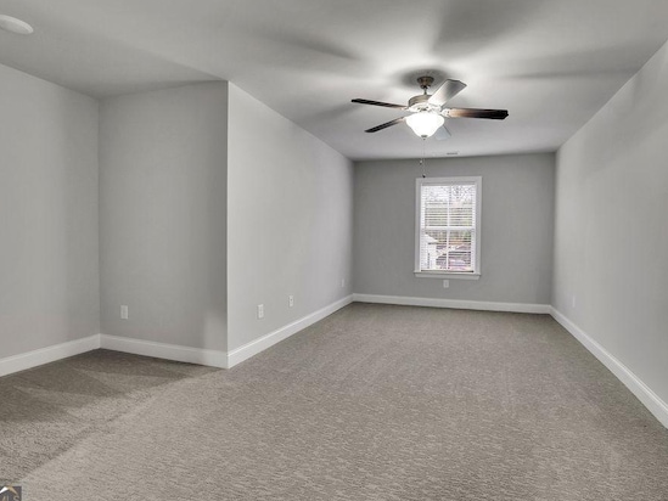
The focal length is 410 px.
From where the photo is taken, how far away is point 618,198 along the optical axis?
3.46 metres

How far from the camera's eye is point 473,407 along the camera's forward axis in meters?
2.73

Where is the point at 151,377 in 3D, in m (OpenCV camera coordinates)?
(-1.42, 0.99, 3.21)

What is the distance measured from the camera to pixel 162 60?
119 inches

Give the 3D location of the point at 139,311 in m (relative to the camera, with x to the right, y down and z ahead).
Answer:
(-1.80, 0.57, 3.82)

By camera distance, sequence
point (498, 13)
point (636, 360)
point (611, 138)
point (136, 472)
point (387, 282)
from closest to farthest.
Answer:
point (136, 472) < point (498, 13) < point (636, 360) < point (611, 138) < point (387, 282)

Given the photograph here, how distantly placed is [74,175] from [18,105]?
0.69m

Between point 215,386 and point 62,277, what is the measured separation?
1.80 meters

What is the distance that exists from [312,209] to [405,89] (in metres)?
2.09

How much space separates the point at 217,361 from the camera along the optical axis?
138 inches

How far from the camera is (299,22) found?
2457 millimetres

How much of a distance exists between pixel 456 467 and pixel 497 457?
0.25 meters

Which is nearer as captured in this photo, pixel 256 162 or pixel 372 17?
pixel 372 17

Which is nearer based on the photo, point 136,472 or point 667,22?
point 136,472

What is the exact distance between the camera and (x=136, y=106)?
3.76 metres

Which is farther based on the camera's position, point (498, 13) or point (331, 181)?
point (331, 181)

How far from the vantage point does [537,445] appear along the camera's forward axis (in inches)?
88.3

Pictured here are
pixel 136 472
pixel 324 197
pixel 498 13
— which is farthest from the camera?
pixel 324 197

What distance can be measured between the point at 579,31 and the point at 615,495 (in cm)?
250

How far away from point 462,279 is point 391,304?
1213 millimetres

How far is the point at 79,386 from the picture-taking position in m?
3.00

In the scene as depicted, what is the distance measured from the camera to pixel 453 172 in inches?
260

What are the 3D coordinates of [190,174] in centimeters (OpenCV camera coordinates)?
(-124, -66, 358)
